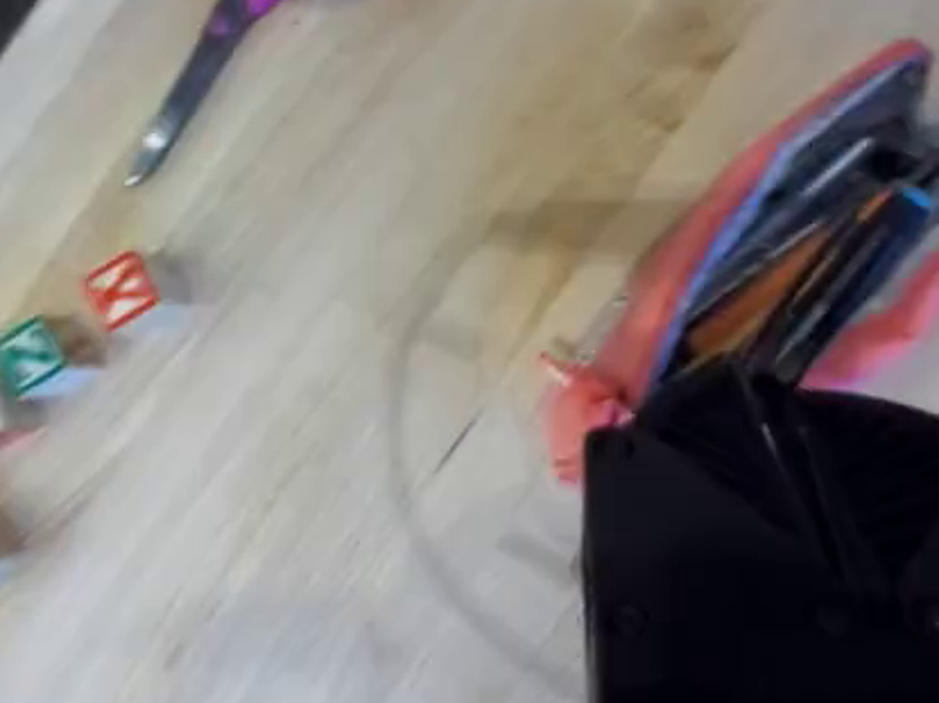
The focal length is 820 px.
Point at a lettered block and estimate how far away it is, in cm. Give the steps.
Pixel: (41, 353)
Opposite edges: (23, 322), (60, 394)
Size in the image = sqrt((60 - 23)^2 + (394 - 322)^2) = 81 px
Real size ≈ 3.9 cm
Depth = focal length * real size / size in the image = 820 * 3.9 / 81 = 39.5 cm
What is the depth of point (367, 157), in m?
0.417
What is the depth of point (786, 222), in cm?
36.1
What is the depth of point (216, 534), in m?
0.410
